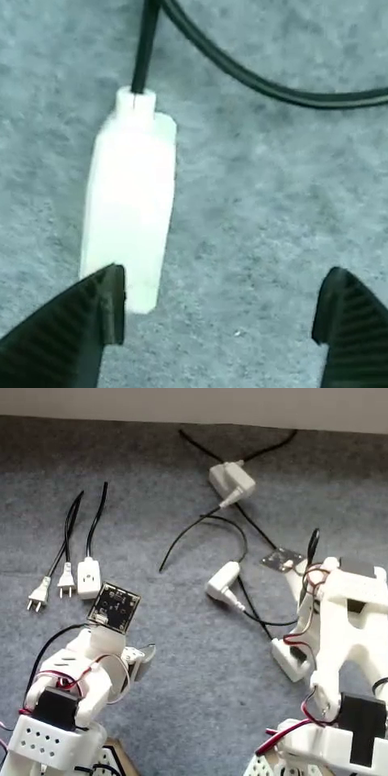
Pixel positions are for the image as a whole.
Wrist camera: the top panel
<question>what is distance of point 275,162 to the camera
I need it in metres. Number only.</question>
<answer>0.142</answer>
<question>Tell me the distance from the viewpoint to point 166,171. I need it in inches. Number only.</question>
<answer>4.9</answer>
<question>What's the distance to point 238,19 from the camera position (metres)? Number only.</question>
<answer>0.123</answer>
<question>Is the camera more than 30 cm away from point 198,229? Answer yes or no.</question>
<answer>No.</answer>
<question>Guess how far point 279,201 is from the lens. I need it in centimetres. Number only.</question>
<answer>14.8</answer>
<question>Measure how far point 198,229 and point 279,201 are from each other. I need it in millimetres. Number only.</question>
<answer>27</answer>
